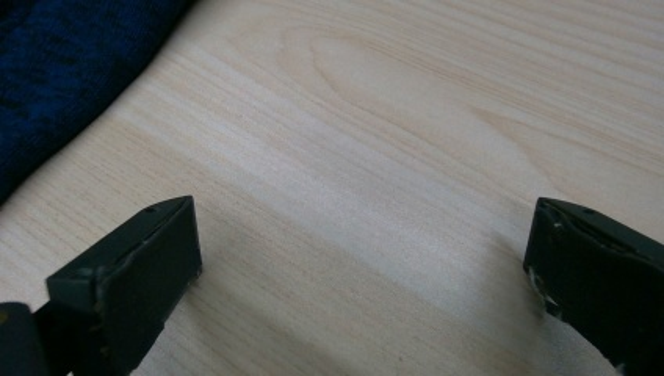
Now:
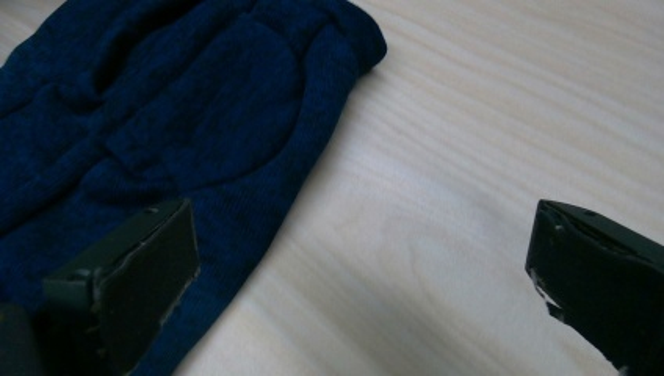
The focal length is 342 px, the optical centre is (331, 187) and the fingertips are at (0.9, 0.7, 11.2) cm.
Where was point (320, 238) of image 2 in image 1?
[210, 50]
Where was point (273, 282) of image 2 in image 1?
[153, 91]
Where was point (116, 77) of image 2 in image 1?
out of view
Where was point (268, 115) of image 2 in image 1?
out of view
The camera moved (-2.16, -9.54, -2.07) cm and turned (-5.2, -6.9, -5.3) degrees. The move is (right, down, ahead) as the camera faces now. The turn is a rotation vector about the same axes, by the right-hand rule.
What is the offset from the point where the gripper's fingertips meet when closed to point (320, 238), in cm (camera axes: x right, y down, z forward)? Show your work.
In image 1: (210, 50)
Lens distortion: small
Corrected for the turn = (210, 50) rotated by (5.2, 6.9, 5.3) degrees = (265, 9)
Parallax in y = 9 − 238 = -229 px
Pixels from centre = 9 − 187 = -178 px
Depth = (focal length × move down − pixels from centre × move ahead) ÷ parallax = (342 × (-9.54) − (-178) × (-2.07)) ÷ (-229) = (-3262.68 − 368.46) ÷ (-229) = -3631.14 ÷ (-229) = 15.9 cm
Right of the camera = (x − centre x) × depth ÷ focal length = (320 − 331) × 15.9 ÷ 342 = -0.5 cm
Down from the camera = (y − centre y) × depth ÷ focal length = (238 − 187) × 15.9 ÷ 342 = 2.4 cm
Offset = (right, down, depth) − fingertips = (-0.5, 2.4, 15.9) − (0.9, 0.7, 11.2) = (-1.4, 1.7, 4.7) cm
Between the fingers? no
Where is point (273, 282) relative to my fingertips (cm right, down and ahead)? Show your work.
In image 1: (153, 91)
Lens distortion: small
Corrected for the turn = (153, 91) rotated by (5.2, 6.9, 5.3) degrees = (208, 49)
Parallax in y = 49 − 282 = -233 px
Pixels from centre = 49 − 187 = -138 px
Depth = (focal length × move down − pixels from centre × move ahead) ÷ parallax = (342 × (-9.54) − (-138) × (-2.07)) ÷ (-233) = (-3262.68 − 285.66) ÷ (-233) = -3548.34 ÷ (-233) = 15.2 cm
Right of the camera = (x − centre x) × depth ÷ focal length = (273 − 331) × 15.2 ÷ 342 = -2.6 cm
Down from the camera = (y − centre y) × depth ÷ focal length = (282 − 187) × 15.2 ÷ 342 = 4.2 cm
Offset = (right, down, depth) − fingertips = (-2.6, 4.2, 15.2) − (0.9, 0.7, 11.2) = (-3.5, 3.5, 4.0) cm
Between the fingers? no
